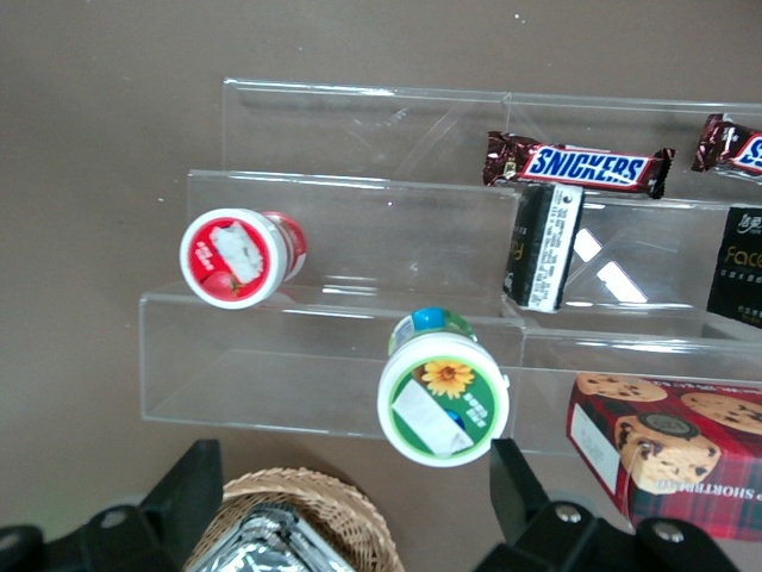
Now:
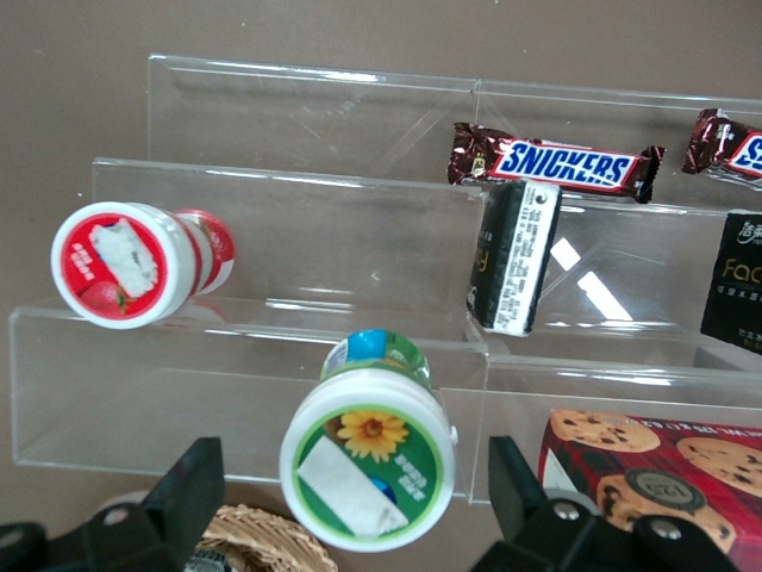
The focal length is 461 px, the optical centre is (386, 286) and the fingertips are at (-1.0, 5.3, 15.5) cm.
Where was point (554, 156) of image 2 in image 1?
[576, 159]
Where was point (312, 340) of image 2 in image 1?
[380, 317]
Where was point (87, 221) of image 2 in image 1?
[209, 223]
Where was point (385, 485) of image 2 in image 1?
[456, 416]
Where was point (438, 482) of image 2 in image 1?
[496, 413]
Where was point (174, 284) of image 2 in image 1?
[275, 272]
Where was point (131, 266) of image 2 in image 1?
[242, 258]
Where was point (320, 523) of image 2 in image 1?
[408, 445]
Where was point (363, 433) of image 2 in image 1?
[441, 377]
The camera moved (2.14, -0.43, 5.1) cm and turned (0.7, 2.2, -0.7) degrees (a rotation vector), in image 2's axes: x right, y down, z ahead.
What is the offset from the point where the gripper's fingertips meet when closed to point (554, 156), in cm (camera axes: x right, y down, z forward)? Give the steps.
Same point in image 1: (576, 159)
Lens distortion: small
Without the rotation = (576, 159) rotated by (-0.7, -2.2, 0.7) degrees = (556, 169)
Shift in y = 169 − 156 = 13 px
Pixels from centre = 169 − 286 = -117 px
Depth = (focal length × move down − pixels from centre × move ahead) ÷ shift = (461 × (-0.43) − (-117) × 5.1) ÷ 13 = (-198.23 − (-596.7)) ÷ 13 = 398.47 ÷ 13 = 30.7 cm
Right of the camera = (x − centre x) × depth ÷ focal length = (554 − 386) × 30.7 ÷ 461 = 11.2 cm
Down from the camera = (y − centre y) × depth ÷ focal length = (156 − 286) × 30.7 ÷ 461 = -8.7 cm
From the fingertips = (right, down, depth) − fingertips = (11.2, -8.7, 30.7) − (-1.0, 5.3, 15.5) = (12.2, -14.0, 15.2) cm
Between the fingers? no
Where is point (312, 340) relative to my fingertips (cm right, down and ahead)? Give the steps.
Same point in image 1: (380, 317)
Lens distortion: small
Without the rotation = (380, 317) rotated by (-0.7, -2.2, 0.7) degrees = (362, 323)
Shift in x = 362 − 312 = 50 px
Pixels from centre = 362 − 386 = -24 px
Depth = (focal length × move right − pixels from centre × move ahead) ÷ shift = (461 × 2.14 − (-24) × 5.1) ÷ 50 = (986.54 − (-122.4)) ÷ 50 = 1108.94 ÷ 50 = 22.2 cm
Right of the camera = (x − centre x) × depth ÷ focal length = (312 − 386) × 22.2 ÷ 461 = -3.6 cm
Down from the camera = (y − centre y) × depth ÷ focal length = (340 − 286) × 22.2 ÷ 461 = 2.6 cm
From the fingertips = (right, down, depth) − fingertips = (-3.6, 2.6, 22.2) − (-1.0, 5.3, 15.5) = (-2.6, -2.7, 6.7) cm
Between the fingers? no
